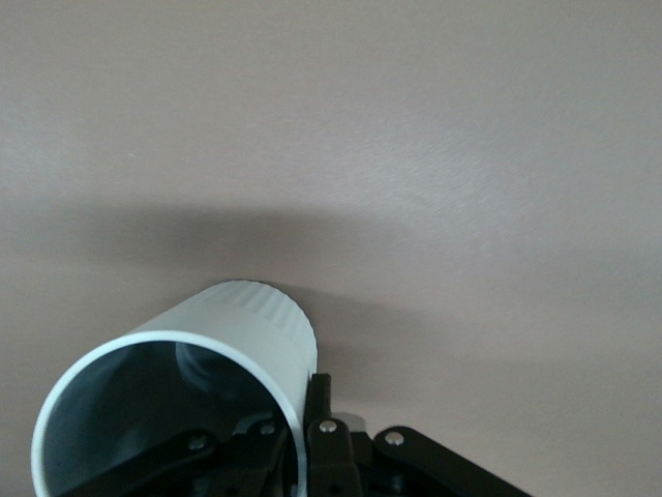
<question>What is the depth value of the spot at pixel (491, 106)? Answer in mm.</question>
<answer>I'd estimate 192 millimetres.</answer>
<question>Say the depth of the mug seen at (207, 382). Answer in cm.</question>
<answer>Maybe 19.6 centimetres.</answer>
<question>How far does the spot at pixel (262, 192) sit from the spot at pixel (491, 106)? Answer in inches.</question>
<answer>approx 4.7 inches</answer>
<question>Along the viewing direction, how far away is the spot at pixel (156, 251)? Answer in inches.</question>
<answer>Maybe 7.8 inches.</answer>
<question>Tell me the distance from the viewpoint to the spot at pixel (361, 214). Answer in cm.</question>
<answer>It's about 19.7 centimetres away.</answer>
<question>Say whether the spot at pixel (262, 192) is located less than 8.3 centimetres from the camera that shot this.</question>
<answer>no</answer>
